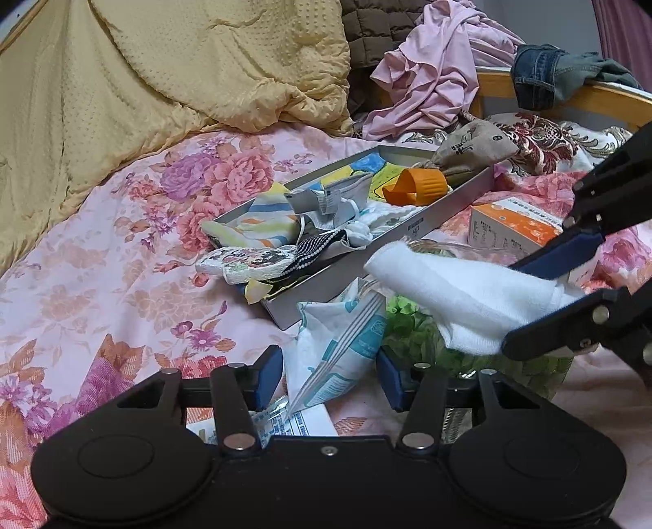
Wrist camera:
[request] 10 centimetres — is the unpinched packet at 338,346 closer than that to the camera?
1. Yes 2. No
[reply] 2.
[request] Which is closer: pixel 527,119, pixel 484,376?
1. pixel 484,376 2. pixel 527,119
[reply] 1.
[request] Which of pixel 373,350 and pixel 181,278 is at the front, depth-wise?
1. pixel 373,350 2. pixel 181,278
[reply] 1.
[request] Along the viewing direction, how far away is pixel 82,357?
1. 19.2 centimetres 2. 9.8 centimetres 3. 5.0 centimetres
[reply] 1.
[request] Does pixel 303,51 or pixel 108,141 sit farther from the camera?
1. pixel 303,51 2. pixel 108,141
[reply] 1.
